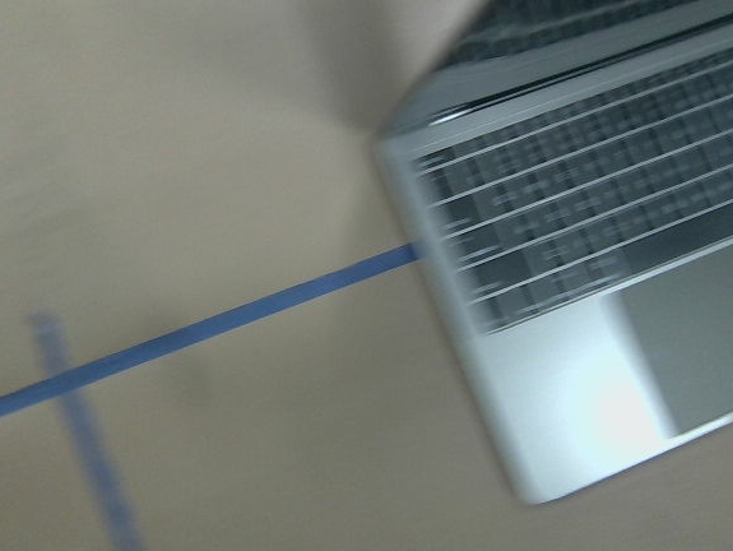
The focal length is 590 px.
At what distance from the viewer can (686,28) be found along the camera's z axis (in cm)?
34.3

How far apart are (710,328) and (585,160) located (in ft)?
0.39

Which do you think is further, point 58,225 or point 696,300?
point 696,300

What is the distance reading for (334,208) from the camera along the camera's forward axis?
319 mm

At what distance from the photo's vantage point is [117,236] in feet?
1.00

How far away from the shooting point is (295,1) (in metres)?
0.32

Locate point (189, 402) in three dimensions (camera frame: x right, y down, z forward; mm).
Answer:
(-91, 65, 304)

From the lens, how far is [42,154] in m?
0.30

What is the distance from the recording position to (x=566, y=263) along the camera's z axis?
0.33m

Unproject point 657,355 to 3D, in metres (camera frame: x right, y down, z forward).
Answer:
(0.161, 0.044, 0.328)

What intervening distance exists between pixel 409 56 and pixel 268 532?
26.4cm

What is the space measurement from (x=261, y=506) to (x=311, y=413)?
53 millimetres

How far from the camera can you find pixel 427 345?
1.045 feet

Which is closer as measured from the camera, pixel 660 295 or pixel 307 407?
pixel 307 407

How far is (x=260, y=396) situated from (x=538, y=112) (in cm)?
21.5

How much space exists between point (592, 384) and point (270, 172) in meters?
0.21

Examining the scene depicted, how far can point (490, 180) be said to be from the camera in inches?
12.76

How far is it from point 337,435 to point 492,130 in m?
0.18

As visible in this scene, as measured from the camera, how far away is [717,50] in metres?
0.34

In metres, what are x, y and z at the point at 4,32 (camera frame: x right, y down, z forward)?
(-0.189, -0.127, 0.307)
